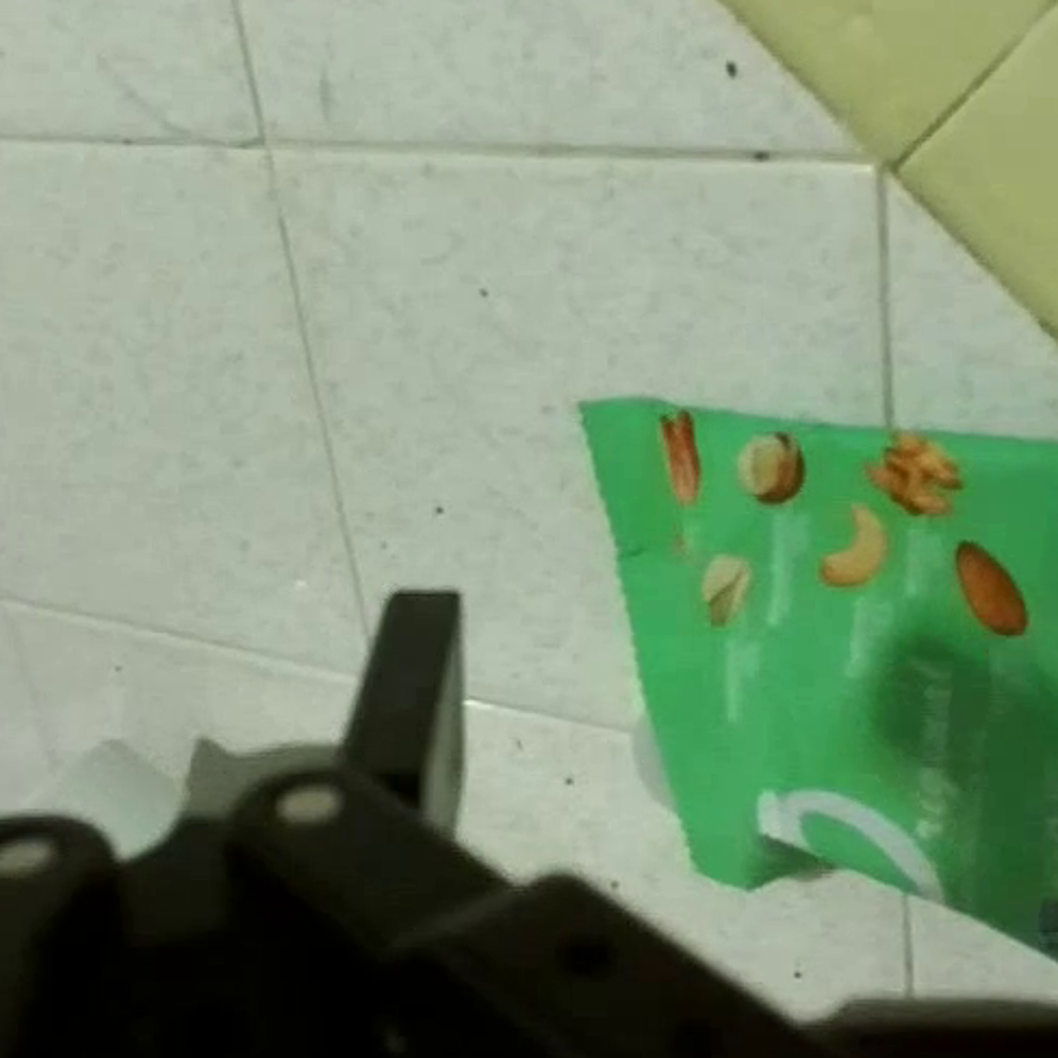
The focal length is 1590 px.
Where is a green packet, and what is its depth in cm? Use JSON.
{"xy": [931, 675], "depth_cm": 23.2}
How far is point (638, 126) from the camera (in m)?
0.24
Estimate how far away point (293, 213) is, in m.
0.28
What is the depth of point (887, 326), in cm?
23.1
